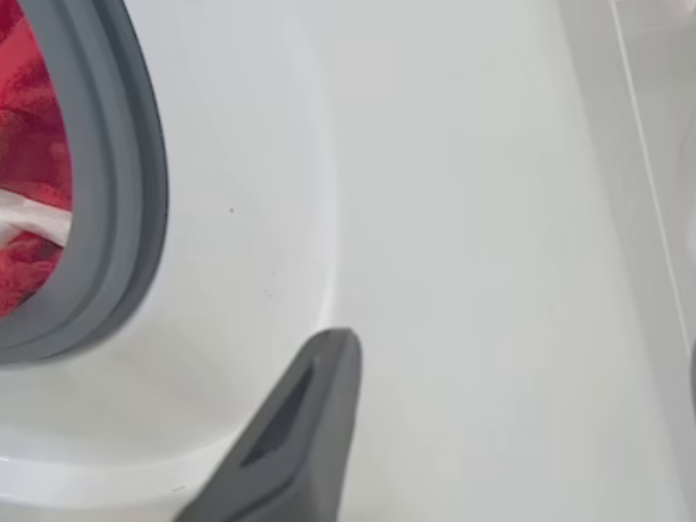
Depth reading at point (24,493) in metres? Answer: 0.414 m.
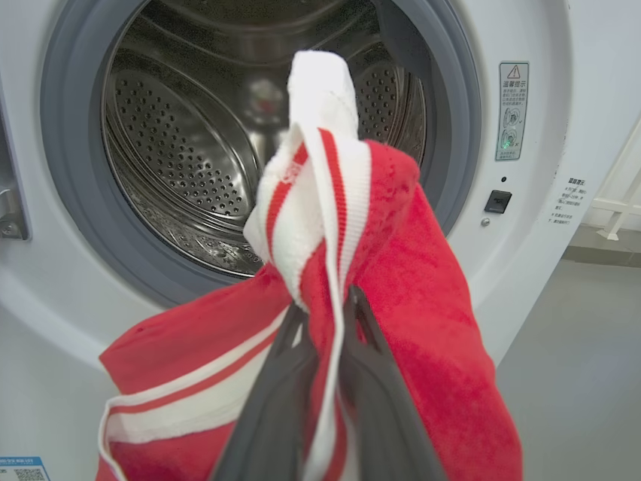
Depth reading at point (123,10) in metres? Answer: 0.207 m.
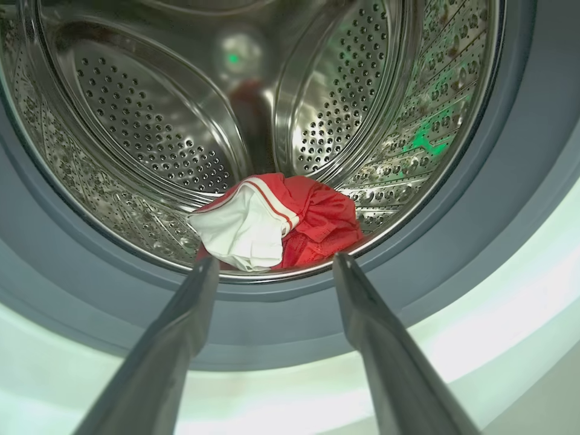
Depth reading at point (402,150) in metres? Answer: 0.415 m.
